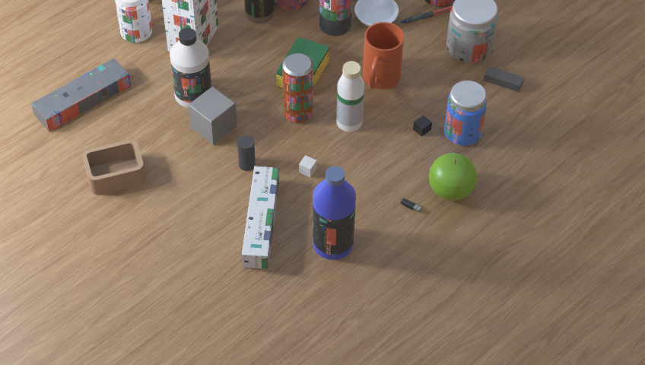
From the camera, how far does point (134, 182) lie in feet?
7.481

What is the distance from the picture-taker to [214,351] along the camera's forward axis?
6.873ft

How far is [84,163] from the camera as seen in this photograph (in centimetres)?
226.4

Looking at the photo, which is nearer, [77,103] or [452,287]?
[452,287]

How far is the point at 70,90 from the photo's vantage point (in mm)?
2375

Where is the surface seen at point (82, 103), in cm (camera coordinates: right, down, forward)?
(-42.6, -14.1, 236.8)

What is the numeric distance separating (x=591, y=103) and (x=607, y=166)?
14.5 cm

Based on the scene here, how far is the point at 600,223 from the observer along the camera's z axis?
7.389ft

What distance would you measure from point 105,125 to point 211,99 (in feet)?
0.667

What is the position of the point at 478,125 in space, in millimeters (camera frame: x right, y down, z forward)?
(271, -98, 2313)

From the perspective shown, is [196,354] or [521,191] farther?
[521,191]

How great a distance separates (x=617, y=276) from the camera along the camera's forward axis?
2188mm

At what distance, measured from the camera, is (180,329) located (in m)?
2.118

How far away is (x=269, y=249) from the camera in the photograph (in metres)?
2.187

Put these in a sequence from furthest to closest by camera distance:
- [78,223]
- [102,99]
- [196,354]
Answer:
1. [102,99]
2. [78,223]
3. [196,354]

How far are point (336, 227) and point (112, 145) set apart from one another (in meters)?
0.436

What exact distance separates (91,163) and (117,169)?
0.046 meters

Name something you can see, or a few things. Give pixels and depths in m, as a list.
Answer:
- bowl (376, 11): 2.543 m
- block (212, 115): 2.302 m
